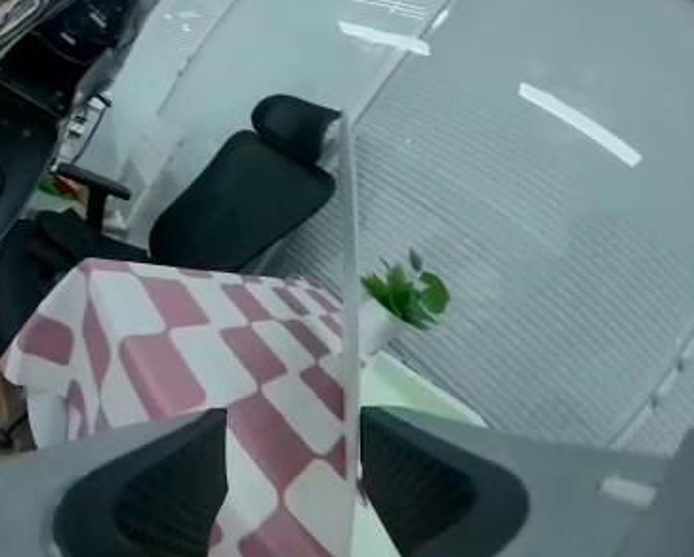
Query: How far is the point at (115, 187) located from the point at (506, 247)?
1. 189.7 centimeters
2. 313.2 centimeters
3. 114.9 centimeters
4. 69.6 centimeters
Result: 3
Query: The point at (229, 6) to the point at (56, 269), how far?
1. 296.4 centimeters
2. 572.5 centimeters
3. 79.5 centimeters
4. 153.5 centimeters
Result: 4
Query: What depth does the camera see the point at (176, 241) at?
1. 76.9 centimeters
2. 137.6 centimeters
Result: 1
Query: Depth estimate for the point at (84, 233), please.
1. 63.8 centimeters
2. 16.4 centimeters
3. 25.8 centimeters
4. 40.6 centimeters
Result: 1
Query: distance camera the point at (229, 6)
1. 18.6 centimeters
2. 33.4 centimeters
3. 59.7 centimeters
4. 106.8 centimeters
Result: 4
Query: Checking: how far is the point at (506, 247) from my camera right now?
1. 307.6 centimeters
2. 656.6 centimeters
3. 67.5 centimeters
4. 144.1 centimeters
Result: 3
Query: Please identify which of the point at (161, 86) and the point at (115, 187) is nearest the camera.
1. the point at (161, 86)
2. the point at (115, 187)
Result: 2
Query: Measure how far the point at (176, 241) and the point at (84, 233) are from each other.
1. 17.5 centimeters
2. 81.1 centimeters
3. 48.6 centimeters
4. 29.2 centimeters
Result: 4
